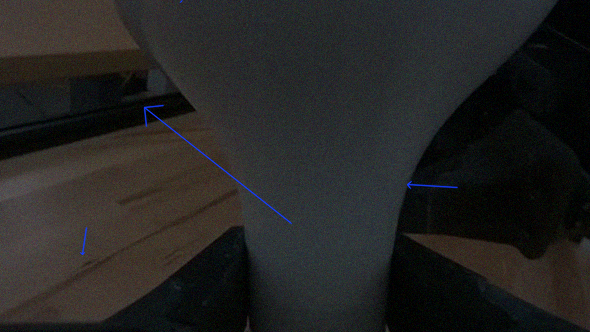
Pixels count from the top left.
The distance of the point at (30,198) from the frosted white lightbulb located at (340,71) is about 25.2 centimeters.
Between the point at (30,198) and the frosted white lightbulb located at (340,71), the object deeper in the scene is the point at (30,198).
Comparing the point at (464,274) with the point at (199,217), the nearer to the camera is the point at (464,274).
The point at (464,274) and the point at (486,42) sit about 4.1 centimeters from each other.
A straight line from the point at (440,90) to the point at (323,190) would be 2.7 centimeters long.
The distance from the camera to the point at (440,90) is 7.4 centimeters.
